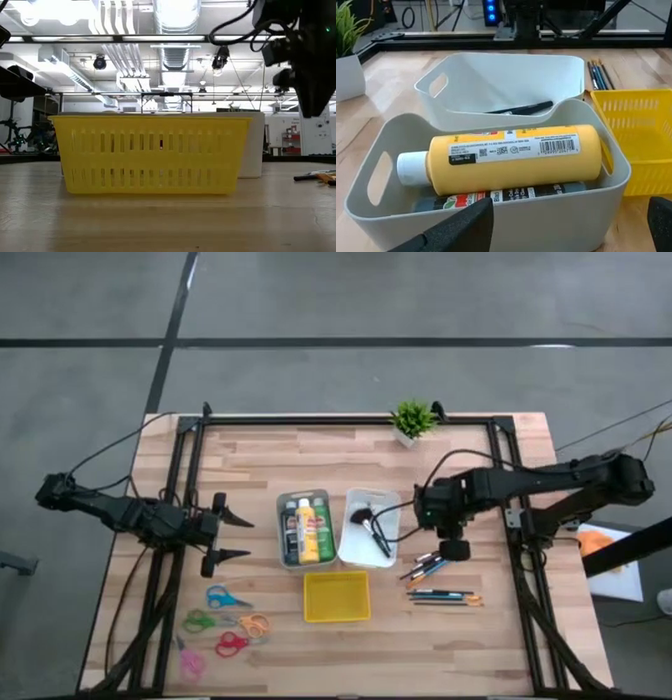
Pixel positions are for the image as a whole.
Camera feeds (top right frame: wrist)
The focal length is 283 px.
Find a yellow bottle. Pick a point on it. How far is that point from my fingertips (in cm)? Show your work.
Where the fingertips would meet: at (572, 209), depth ~ 11.0 cm
Yellow bottle: at (514, 157), depth ~ 22.2 cm
Ahead = object depth - fingertip depth = 22.2 - 11.0 = 11.2 cm
Right of the fingertips ~ -3.6 cm
Down from the fingertips ~ -2.1 cm
Straight-line distance = sqrt(ahead**2 + right**2 + down**2) = sqrt(11.2**2 + (-3.6)**2 + (-2.1)**2) = 12.0 cm
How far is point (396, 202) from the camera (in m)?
0.23
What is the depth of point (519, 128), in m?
0.30
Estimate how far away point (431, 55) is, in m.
0.66
